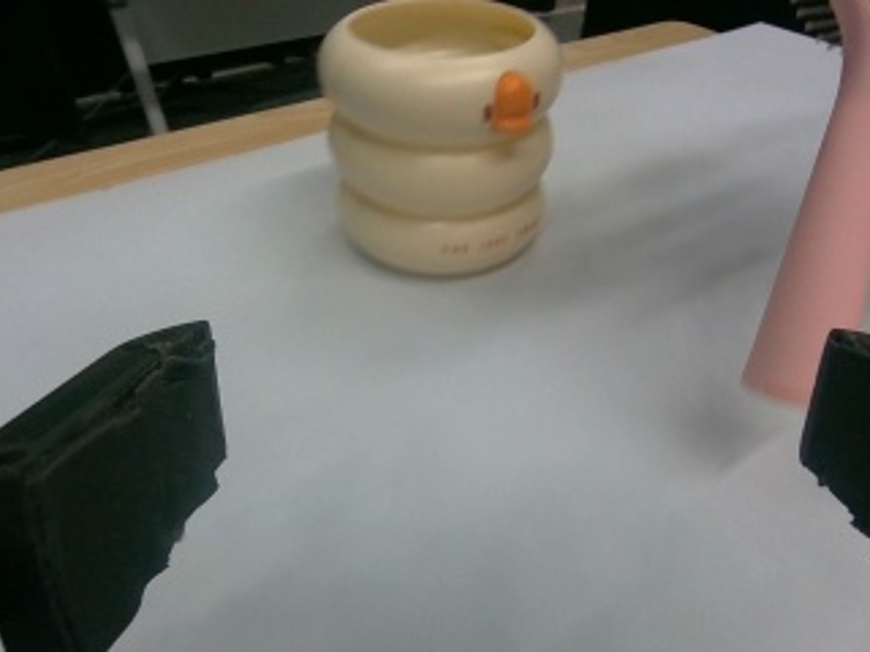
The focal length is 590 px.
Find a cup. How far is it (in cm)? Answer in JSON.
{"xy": [444, 139], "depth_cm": 22.7}
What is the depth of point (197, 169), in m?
0.350
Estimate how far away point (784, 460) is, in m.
0.209
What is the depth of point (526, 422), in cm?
21.8
